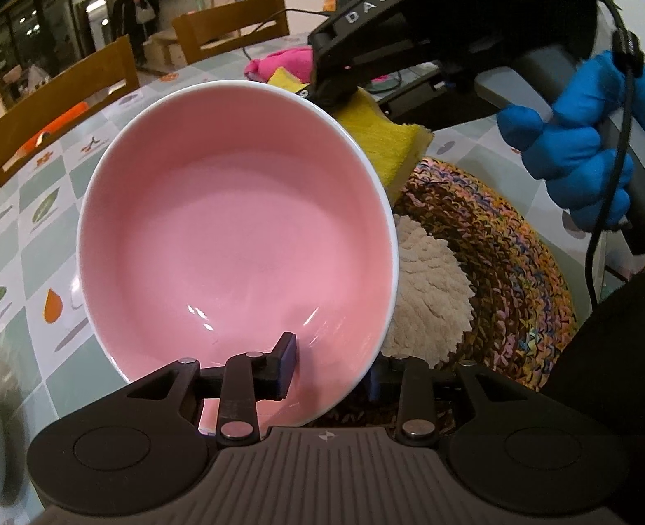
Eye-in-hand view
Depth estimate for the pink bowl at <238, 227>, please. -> 0.153 m.
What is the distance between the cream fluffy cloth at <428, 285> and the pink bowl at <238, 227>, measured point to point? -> 0.129 m.
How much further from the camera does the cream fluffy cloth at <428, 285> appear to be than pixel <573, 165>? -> 0.114 m.
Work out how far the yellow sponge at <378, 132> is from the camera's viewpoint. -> 0.135 m.
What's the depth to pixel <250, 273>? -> 0.155 m.
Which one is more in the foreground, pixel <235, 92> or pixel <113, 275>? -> Pixel <235, 92>.
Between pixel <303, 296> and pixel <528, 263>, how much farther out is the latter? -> 0.073 m.
